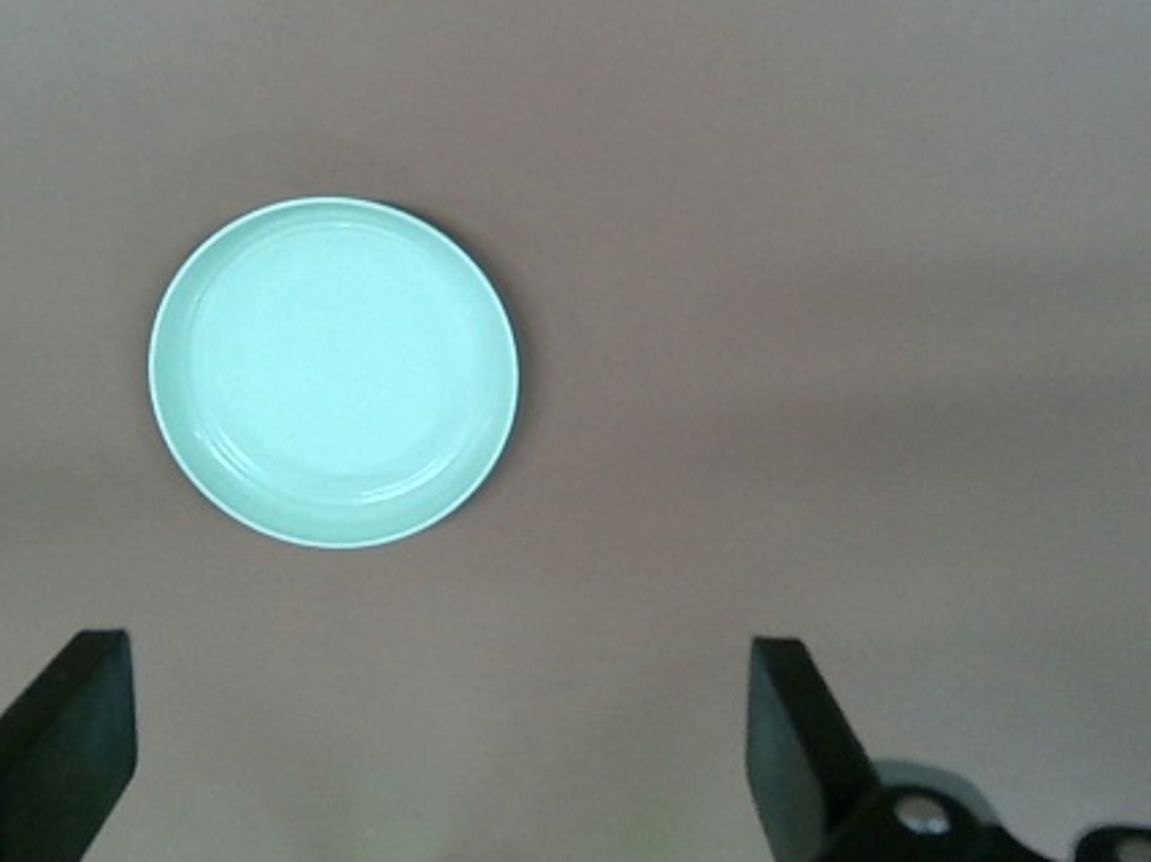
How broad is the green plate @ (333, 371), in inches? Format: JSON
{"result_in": 8}
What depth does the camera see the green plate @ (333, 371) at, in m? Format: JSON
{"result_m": 0.58}
